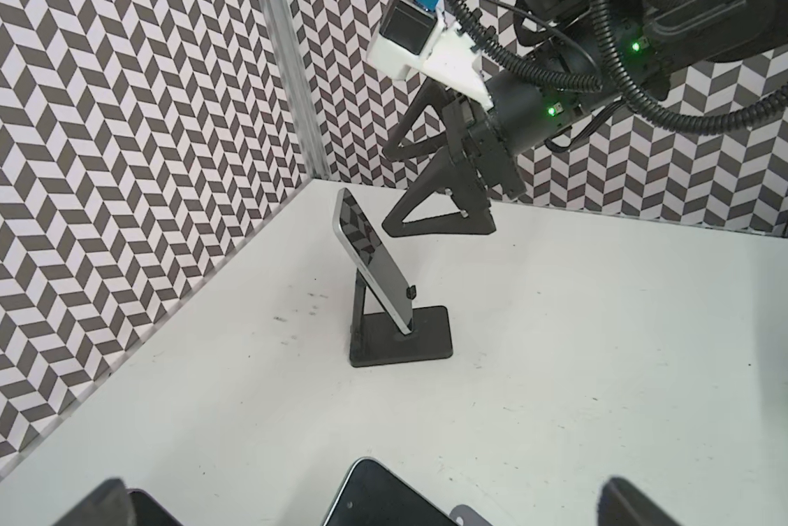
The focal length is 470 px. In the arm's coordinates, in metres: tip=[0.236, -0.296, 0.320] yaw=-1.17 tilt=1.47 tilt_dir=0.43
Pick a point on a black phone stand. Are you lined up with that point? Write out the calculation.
Black phone stand: at (382, 346)
Spot straight below the gripper: below the picture
Offset right in the picture ≈ -0.032 m
Offset up in the picture ≈ 0.325 m
Picture right, in the arm's axes = (cos(yaw), sin(yaw)) = (cos(-1.17), sin(-1.17)) = (0.390, -0.921)
Picture up, in the arm's axes = (-sin(yaw), cos(yaw)) = (0.921, 0.390)
Move = offset right × picture right + offset up × picture up = -0.032 × (0.390, -0.921) + 0.325 × (0.921, 0.390) = (0.287, 0.156) m
Target = tip + move = (0.236, -0.296) + (0.287, 0.156) = (0.523, -0.140) m
Distance to move = √(0.287² + 0.156²) = 0.327 m
Lined up (within 0.02 m)? 0.327 ≥ 0.02, so no
